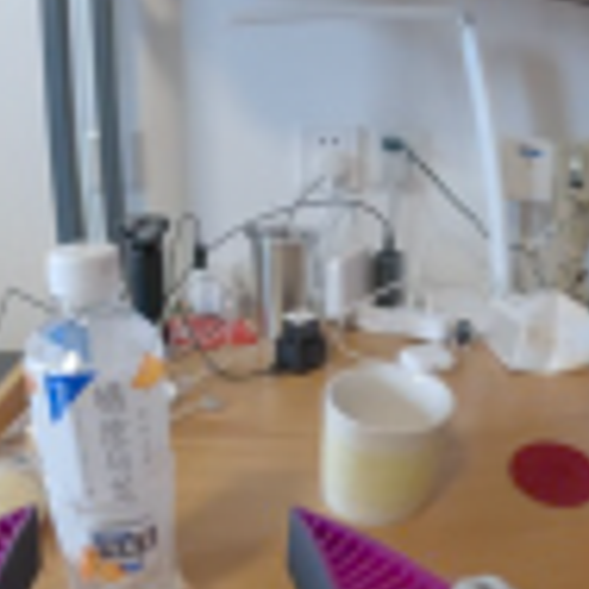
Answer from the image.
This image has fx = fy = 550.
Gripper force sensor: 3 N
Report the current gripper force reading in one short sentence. The gripper force reading is 3 N.
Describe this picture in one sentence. A blurry view shows a cluttered desk with a white-capped bottle, a white and pale yellow cup, a red disc, a metal container, black cables and a white lamp, with purple and dark gripper fingers at the bottom edge.
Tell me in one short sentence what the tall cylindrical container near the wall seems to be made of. It seems to be made of shiny metal.
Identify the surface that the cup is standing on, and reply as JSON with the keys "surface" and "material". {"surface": "desk or tabletop", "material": "light brown wood or wood-look"}
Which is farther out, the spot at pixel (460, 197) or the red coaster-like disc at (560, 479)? the spot at pixel (460, 197)
